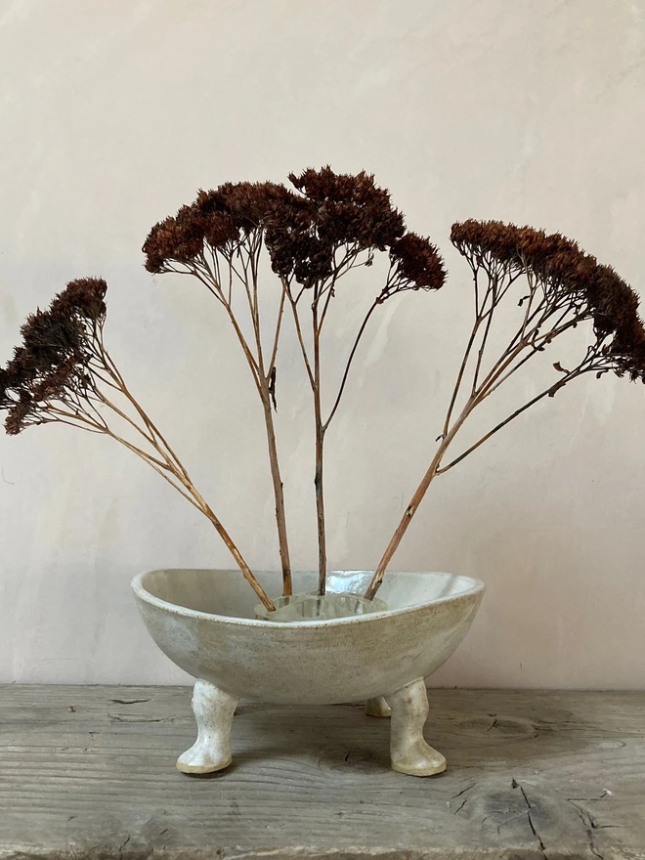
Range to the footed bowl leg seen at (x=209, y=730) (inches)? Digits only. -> 23.7
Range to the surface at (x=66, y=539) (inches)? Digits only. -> 31.0
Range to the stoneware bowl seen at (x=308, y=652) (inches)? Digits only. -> 22.3
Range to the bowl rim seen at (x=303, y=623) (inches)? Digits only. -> 22.1
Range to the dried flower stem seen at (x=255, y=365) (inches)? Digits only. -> 26.4
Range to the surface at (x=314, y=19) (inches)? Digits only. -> 32.0
